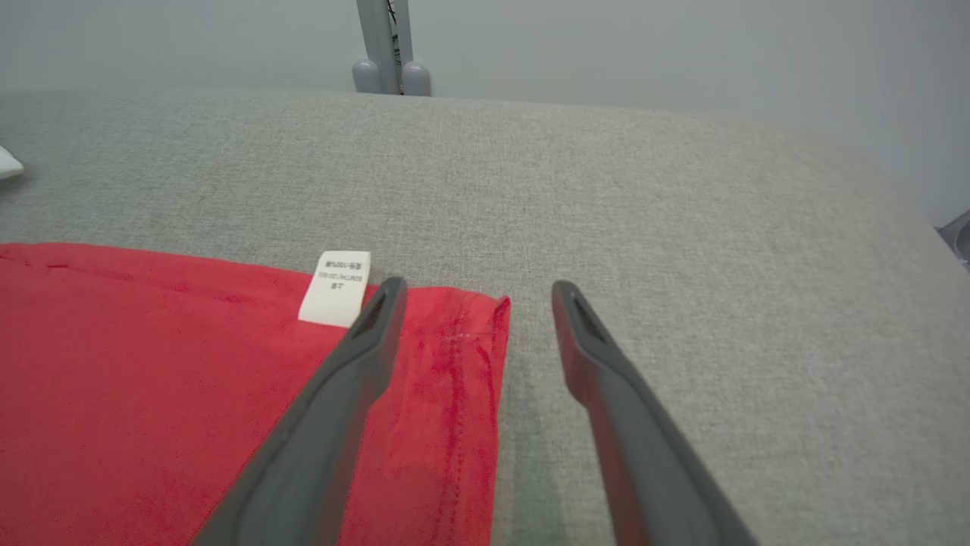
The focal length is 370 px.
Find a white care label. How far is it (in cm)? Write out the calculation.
Position in the image: (336, 289)
Endpoints: (326, 324), (345, 250)
Size in the image = √((345 - 326)² + (324 - 250)²) = 76 px
Physical size ≈ 3.2 cm
Distance from the camera = focal length × physical size / size in the image = 370 × 3.2 / 76 = 15.6 cm
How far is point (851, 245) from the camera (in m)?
0.20
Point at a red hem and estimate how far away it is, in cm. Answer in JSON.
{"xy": [462, 357], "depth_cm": 14.0}
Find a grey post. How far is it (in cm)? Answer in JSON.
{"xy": [384, 45], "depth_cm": 50.0}
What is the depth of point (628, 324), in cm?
16.0
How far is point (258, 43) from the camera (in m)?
0.50
